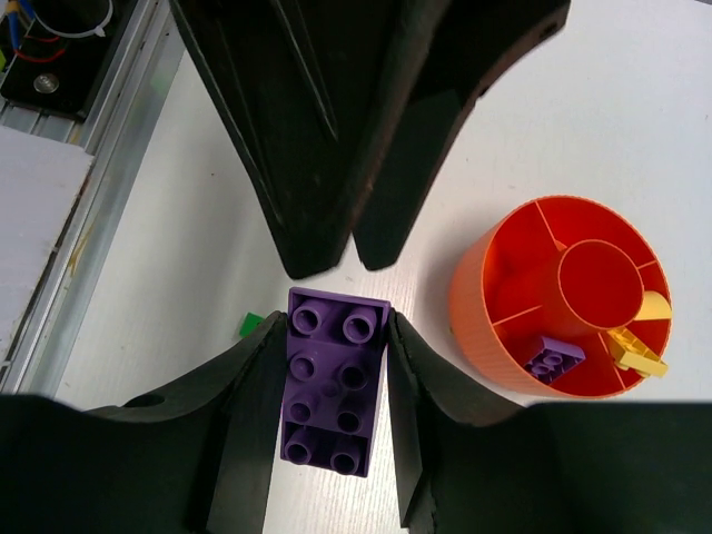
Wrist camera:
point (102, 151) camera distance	38.5 cm.
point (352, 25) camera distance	10.0 cm.
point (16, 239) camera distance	34.9 cm.
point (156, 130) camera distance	39.6 cm.
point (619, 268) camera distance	30.1 cm.
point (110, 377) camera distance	33.9 cm.
